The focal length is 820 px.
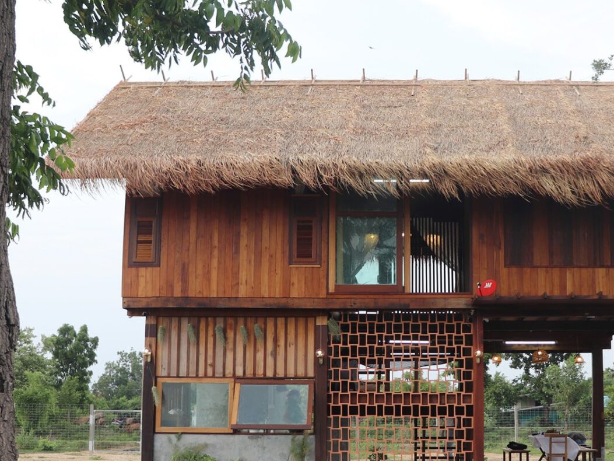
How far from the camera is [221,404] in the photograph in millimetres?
12639

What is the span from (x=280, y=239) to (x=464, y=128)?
338 centimetres

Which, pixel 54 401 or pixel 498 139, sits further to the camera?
pixel 54 401

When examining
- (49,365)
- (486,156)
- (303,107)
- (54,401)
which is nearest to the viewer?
(486,156)

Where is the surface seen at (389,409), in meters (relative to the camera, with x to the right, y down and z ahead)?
(1.29, 2.82, 12.79)

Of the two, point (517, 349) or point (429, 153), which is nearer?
point (429, 153)

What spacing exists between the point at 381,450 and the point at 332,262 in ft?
9.89

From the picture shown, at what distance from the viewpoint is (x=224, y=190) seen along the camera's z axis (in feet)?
42.3

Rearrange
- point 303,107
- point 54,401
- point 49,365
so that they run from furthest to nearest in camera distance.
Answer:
point 49,365 → point 54,401 → point 303,107

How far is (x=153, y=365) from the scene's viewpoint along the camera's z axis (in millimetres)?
12792

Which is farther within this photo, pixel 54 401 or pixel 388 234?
pixel 54 401

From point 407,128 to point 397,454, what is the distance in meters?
5.14

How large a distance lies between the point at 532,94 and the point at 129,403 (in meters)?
20.4

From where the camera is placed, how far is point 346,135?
1282 cm

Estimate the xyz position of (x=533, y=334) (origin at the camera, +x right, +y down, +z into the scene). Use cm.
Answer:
(413, 189, 1470)

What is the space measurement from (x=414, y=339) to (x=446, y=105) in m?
4.08

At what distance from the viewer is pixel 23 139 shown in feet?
16.2

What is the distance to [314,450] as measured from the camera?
12.3 meters

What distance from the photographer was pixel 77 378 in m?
27.0

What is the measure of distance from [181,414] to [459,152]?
581 centimetres

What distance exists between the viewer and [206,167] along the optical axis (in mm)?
12147

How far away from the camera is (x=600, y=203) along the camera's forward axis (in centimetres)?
1188

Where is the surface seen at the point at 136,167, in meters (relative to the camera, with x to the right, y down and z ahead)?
(-2.45, -0.90, 12.25)
